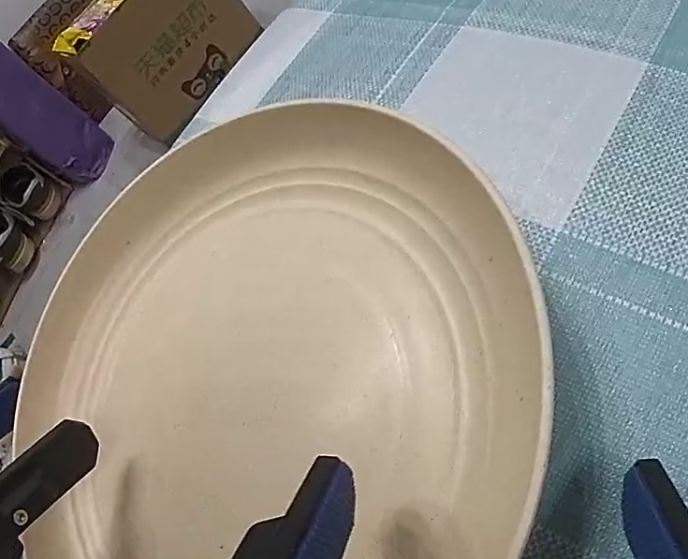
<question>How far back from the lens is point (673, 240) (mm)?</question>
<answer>135</answer>
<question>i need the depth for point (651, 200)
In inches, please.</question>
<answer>5.6</answer>
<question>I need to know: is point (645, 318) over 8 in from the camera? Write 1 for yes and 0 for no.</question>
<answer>0</answer>
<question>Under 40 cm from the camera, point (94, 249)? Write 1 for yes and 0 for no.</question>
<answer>1</answer>
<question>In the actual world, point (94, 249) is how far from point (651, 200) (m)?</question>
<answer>0.199</answer>
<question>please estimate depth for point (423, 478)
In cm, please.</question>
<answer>13.4</answer>
